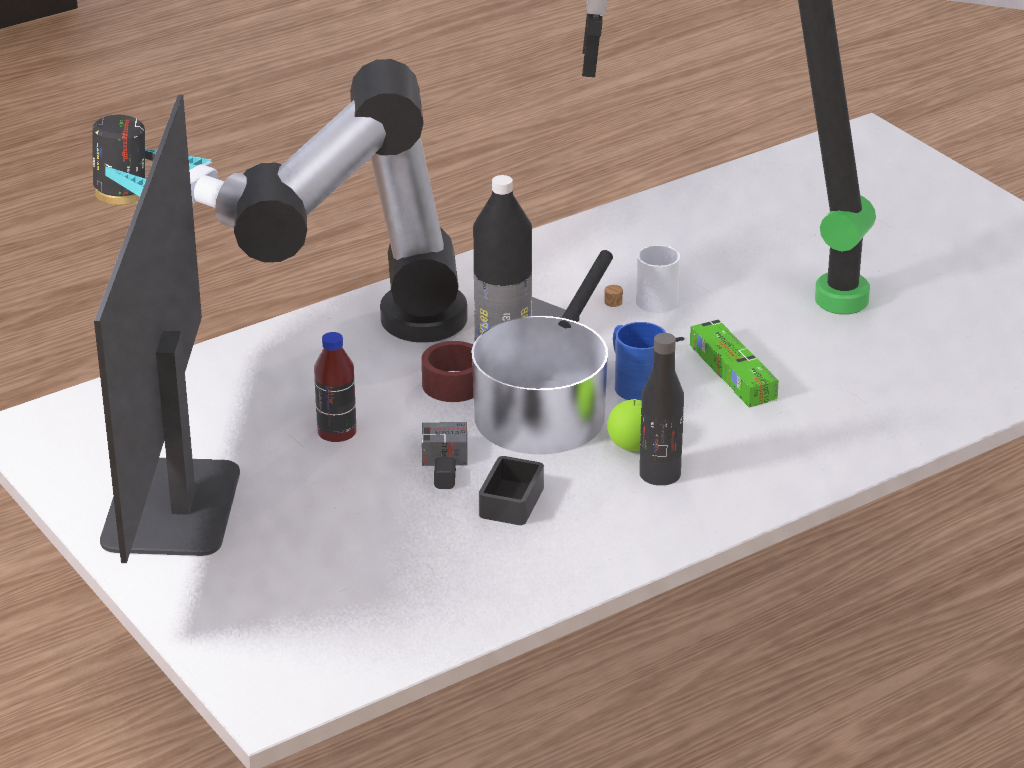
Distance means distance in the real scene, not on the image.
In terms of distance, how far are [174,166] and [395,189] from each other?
1.407ft

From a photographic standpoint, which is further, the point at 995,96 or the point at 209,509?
the point at 995,96

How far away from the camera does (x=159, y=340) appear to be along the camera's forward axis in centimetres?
344.1

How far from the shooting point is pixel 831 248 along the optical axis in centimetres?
398.4

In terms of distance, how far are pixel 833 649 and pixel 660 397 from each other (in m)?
1.248

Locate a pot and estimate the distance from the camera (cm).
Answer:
(542, 366), 384.1 cm

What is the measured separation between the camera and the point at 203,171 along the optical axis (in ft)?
12.303

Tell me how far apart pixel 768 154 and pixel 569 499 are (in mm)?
1090

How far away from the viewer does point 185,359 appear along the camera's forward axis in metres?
3.641

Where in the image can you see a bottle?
(335, 391)

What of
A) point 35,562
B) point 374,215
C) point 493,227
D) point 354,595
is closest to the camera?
point 354,595

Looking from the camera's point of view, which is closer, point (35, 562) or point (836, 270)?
point (836, 270)

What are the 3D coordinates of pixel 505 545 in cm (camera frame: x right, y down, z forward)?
(-0.9, 22.4, 351.4)

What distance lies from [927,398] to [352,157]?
3.066ft

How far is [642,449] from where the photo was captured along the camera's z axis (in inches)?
142.41

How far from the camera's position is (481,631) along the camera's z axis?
335.8cm

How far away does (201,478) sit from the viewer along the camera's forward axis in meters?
3.632

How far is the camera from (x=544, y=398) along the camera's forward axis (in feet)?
11.941

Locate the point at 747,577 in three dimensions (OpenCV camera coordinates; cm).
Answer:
(44.8, 36.8, 482.3)
